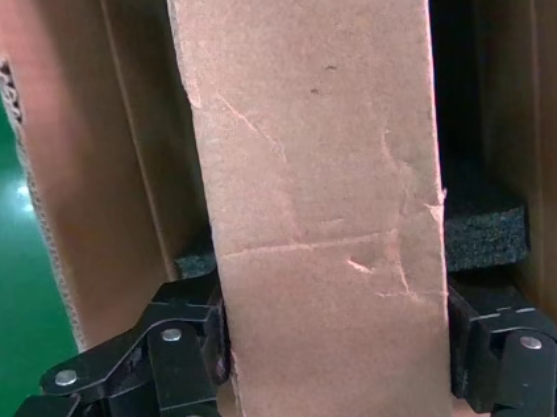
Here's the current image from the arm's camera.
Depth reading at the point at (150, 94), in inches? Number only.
18.6
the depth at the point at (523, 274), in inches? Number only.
18.0
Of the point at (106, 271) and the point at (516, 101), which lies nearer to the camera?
point at (106, 271)
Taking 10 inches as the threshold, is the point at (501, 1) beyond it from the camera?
Yes
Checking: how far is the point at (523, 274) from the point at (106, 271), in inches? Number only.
12.6
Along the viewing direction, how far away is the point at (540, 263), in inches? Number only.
16.3
